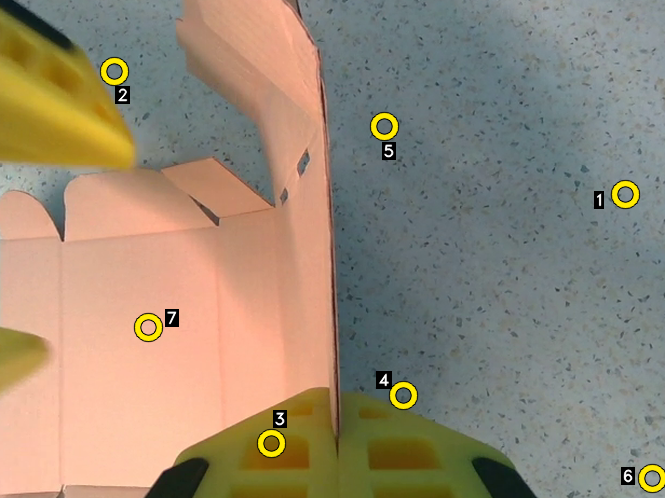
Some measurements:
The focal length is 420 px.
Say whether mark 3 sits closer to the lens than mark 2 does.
yep
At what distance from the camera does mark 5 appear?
24.2 centimetres
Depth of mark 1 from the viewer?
22.0 centimetres
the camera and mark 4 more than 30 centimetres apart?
nope
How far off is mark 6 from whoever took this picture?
19.9 centimetres
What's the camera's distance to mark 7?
22.9 centimetres
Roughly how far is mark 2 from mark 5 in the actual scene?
17.7 centimetres
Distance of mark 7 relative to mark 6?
26.5 centimetres
